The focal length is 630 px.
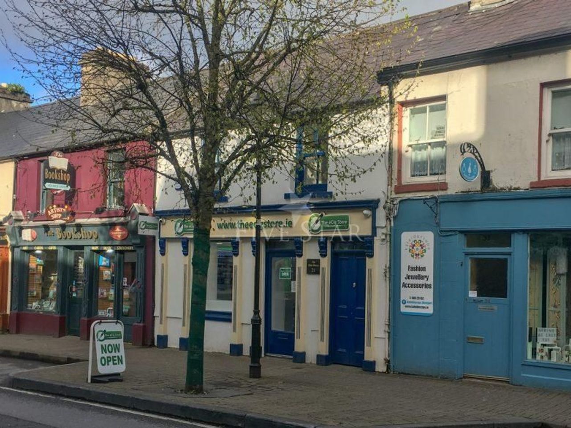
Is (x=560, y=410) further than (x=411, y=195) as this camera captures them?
No

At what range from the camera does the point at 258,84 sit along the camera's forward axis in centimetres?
1025

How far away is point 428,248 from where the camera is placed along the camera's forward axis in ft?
39.2

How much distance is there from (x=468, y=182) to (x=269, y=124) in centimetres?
398

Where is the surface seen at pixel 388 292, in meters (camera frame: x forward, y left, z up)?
(12.43, -2.04, -1.55)

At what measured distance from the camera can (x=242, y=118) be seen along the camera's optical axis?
33.5 ft

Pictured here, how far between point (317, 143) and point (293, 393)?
4128 millimetres

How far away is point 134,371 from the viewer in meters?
12.6

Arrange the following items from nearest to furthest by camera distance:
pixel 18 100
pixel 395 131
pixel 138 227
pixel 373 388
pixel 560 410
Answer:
pixel 560 410, pixel 373 388, pixel 395 131, pixel 138 227, pixel 18 100

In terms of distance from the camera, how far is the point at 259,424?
327 inches

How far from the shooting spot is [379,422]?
26.4 feet

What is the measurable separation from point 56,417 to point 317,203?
6756 millimetres

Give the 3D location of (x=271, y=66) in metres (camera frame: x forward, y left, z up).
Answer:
(11.27, 0.24, 2.65)

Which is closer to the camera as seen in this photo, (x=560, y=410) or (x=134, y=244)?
(x=560, y=410)

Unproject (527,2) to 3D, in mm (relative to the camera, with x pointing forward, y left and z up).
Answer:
(12800, -4959, 4338)

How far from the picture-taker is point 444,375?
11.6 meters

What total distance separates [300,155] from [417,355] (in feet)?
14.7

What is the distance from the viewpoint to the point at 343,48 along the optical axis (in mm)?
12119

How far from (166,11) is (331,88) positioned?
3036 mm

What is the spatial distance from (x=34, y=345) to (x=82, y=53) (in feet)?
32.2

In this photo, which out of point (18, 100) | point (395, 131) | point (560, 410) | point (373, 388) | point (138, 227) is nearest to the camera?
point (560, 410)

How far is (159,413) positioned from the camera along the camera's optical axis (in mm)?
9450

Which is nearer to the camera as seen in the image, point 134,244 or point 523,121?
point 523,121
